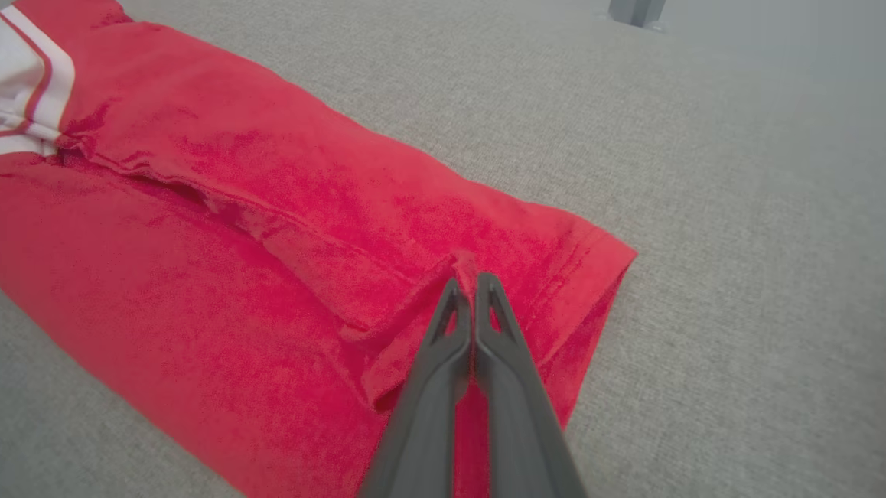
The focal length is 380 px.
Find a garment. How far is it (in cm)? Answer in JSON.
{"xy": [227, 240], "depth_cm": 16.0}
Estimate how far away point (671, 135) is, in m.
0.203
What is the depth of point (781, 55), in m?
0.476
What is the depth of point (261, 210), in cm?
15.2
